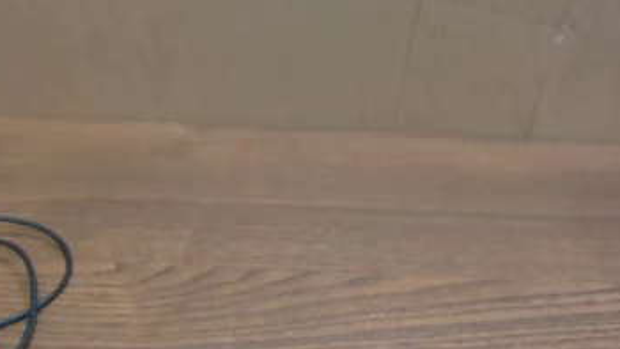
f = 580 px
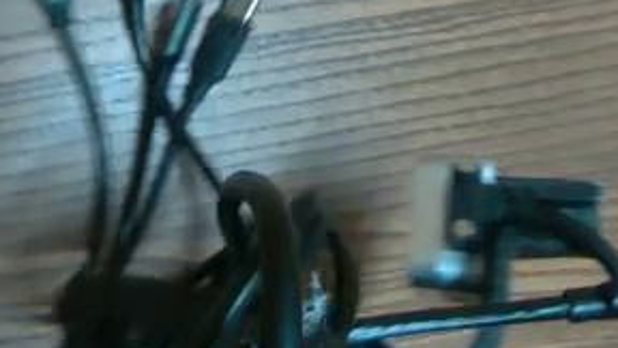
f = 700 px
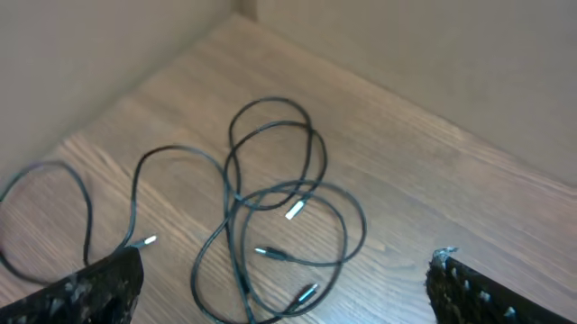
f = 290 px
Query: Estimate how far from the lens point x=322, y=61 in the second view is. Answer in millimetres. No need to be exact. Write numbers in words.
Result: Two hundred ninety-four millimetres
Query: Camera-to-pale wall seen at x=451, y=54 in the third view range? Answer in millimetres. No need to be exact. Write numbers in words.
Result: Four hundred seventeen millimetres
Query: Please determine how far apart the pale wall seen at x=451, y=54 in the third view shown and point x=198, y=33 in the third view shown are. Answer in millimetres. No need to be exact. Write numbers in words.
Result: Four hundred fifty millimetres
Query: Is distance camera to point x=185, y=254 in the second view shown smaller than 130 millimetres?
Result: No
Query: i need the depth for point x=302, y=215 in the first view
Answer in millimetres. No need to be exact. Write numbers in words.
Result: Four hundred sixty-eight millimetres
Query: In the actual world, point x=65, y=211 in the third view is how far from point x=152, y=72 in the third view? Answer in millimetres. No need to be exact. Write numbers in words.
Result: Two hundred sixty-six millimetres
